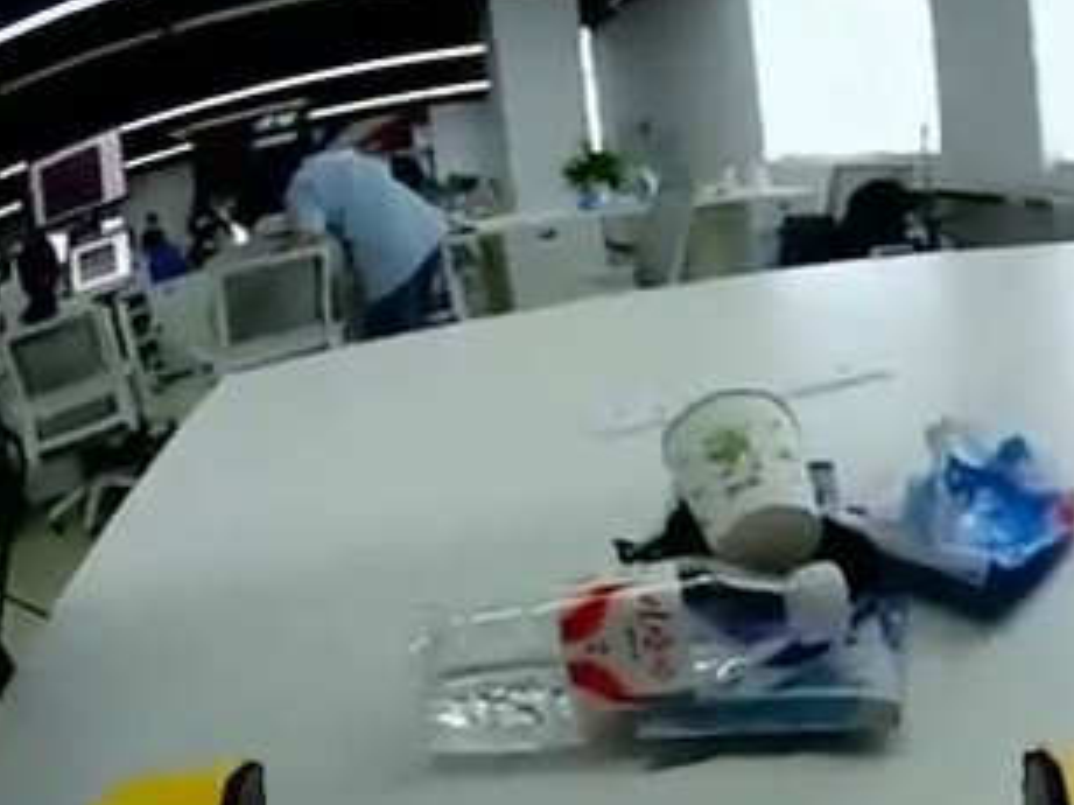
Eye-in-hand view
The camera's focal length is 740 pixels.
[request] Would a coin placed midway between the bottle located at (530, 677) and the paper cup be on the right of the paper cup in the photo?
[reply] no
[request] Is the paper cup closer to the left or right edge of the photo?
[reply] right
